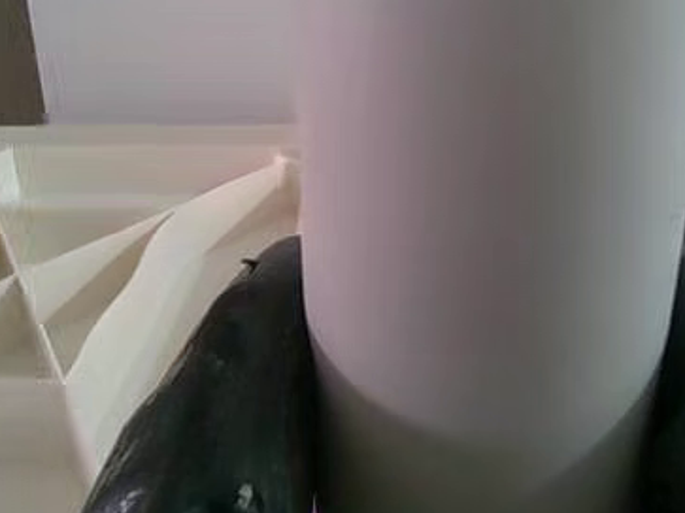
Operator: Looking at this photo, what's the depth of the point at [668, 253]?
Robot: The distance from the camera to the point at [668, 253] is 0.062 m.
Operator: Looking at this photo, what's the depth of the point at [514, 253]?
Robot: The distance from the camera to the point at [514, 253] is 0.056 m.
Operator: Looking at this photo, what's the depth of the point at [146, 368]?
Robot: The distance from the camera to the point at [146, 368] is 0.261 m.
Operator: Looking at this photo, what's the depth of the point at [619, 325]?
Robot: The distance from the camera to the point at [619, 325] is 0.060 m.
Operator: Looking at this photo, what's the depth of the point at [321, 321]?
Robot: The distance from the camera to the point at [321, 321] is 0.068 m.
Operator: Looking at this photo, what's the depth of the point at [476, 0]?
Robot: The distance from the camera to the point at [476, 0] is 0.052 m.
